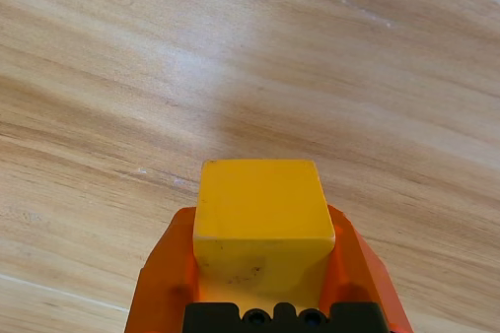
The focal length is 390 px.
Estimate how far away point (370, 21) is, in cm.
14.7
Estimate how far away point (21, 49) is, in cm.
16.2
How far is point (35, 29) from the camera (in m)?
0.157
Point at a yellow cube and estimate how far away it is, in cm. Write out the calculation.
Position in the image: (263, 238)
Edge pixels: (193, 236), (333, 236)
Span in the image = 333 - 193 = 140 px
True span ~ 4.1 cm
Distance from the camera = focal length * true span / span in the image = 390 * 4.1 / 140 = 11.4 cm
